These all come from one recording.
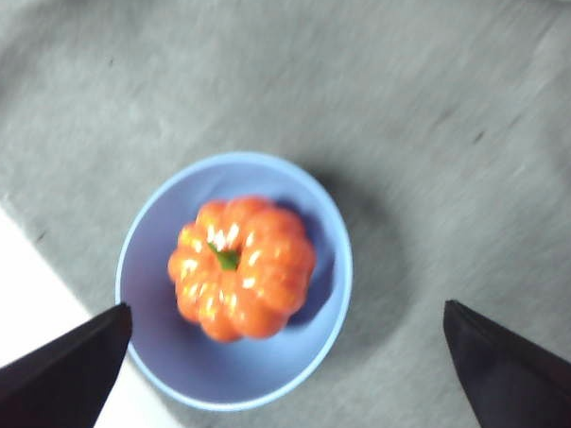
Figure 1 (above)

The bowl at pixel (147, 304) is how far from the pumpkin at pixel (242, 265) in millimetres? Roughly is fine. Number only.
72

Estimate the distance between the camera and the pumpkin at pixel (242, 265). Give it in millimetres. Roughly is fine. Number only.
219

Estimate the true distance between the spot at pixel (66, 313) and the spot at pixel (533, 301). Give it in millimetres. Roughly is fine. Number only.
308

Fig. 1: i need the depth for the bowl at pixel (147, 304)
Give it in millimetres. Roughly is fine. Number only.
251

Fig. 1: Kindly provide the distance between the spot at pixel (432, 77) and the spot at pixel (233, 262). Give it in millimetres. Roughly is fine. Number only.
174

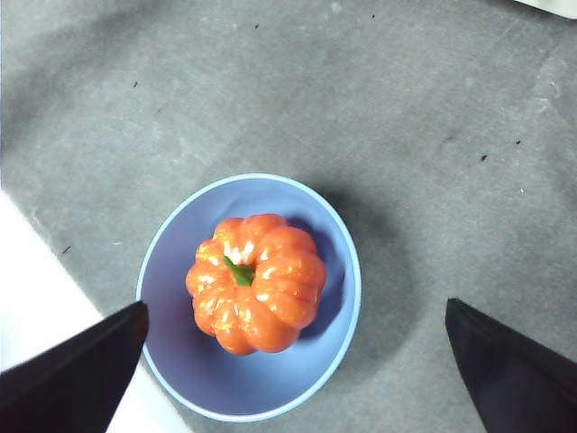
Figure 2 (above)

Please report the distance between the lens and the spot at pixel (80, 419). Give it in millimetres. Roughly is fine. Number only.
92

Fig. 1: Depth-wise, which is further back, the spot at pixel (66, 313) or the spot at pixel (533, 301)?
spot at pixel (66, 313)

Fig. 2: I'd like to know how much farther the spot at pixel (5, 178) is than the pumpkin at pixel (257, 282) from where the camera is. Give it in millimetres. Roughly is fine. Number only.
173

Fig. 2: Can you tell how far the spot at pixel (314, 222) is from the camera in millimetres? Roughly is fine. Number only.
259

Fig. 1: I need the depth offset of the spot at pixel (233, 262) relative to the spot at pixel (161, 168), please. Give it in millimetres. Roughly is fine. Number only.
-104

